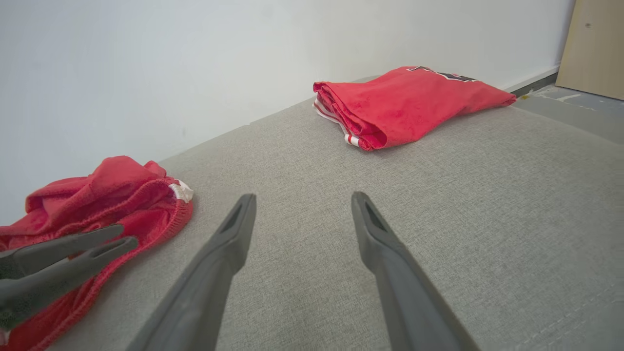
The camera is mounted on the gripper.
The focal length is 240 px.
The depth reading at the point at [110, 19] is 46.0 centimetres.
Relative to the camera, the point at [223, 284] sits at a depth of 7.5 centimetres.
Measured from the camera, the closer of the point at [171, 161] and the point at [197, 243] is the point at [197, 243].
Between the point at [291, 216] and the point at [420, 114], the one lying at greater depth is the point at [420, 114].
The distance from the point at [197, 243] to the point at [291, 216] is 9.4 centimetres.
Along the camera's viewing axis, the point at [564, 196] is 17.1 centimetres out.
